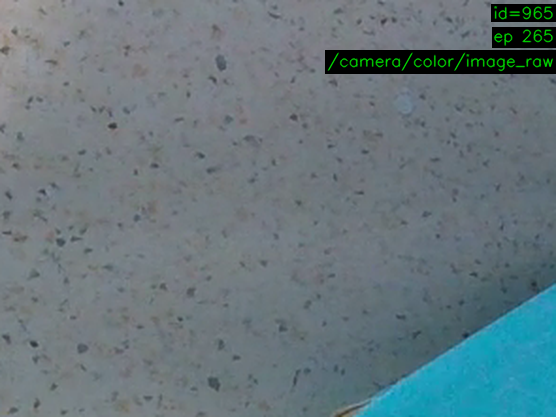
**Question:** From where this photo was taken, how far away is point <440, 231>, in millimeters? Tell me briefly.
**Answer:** Looking through the camera, point <440, 231> is about 250 mm away.

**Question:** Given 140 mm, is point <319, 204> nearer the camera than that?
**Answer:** no

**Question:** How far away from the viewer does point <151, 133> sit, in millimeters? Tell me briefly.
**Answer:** The picture puts point <151, 133> at a depth of 245 mm.

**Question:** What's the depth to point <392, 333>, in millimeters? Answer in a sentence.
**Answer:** Relative to the camera, point <392, 333> sits at a depth of 236 mm.

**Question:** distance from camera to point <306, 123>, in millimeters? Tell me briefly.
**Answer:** In camera coordinates, point <306, 123> has a depth of 254 mm.

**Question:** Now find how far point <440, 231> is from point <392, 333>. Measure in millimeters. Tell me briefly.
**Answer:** Straight-line distance, point <392, 333> to point <440, 231>: 40 mm.

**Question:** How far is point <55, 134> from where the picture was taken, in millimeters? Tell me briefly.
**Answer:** The range from the camera to point <55, 134> is 240 mm.

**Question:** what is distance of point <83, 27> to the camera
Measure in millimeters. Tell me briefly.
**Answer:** The range from the camera to point <83, 27> is 252 mm.

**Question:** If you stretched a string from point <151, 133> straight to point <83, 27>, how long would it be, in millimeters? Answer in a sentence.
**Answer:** The segment joining point <151, 133> and point <83, 27> has a length of 40 mm.

